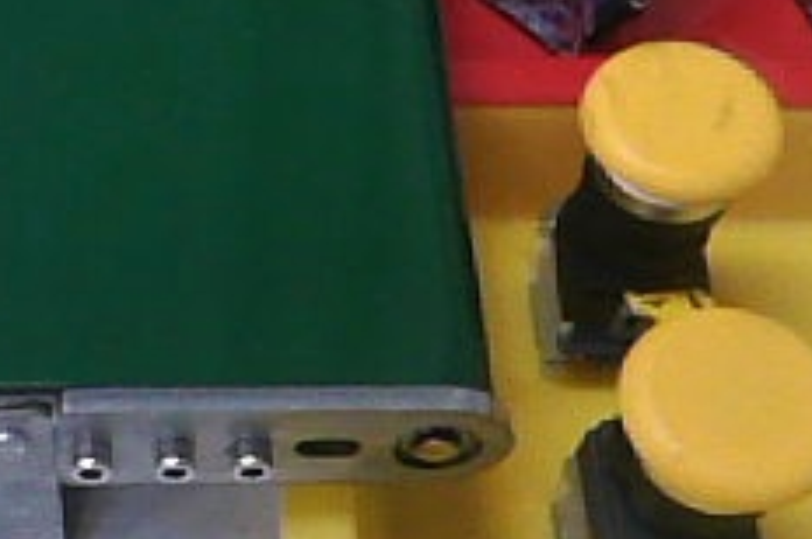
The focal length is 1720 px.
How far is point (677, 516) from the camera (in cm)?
30.7
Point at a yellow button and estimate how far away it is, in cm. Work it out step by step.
Position in the image: (733, 411)
Edges: (683, 311), (779, 502)
Apparent span = √((779 − 683)² + (502 − 311)²) = 214 px
True span ≈ 3.6 cm
Depth = focal length × true span ÷ apparent span = 1720 × 3.6 ÷ 214 = 28.9 cm
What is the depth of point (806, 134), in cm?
39.0
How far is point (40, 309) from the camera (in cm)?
30.7
